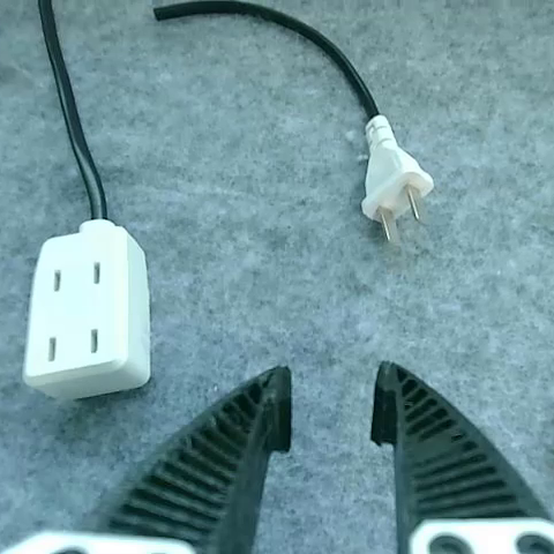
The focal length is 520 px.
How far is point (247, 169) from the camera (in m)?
0.19
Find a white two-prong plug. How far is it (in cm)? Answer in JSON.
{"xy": [394, 184], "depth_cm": 17.1}
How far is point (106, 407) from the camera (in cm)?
16.0
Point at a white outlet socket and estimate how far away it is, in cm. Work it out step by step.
Pixel: (85, 309)
Edges: (86, 222), (86, 396)
Span in pixels = 396 - 222 = 174 px
Real span ~ 5.5 cm
Depth = focal length * real span / span in pixels = 520 * 5.5 / 174 = 16.4 cm
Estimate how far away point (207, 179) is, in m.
0.19
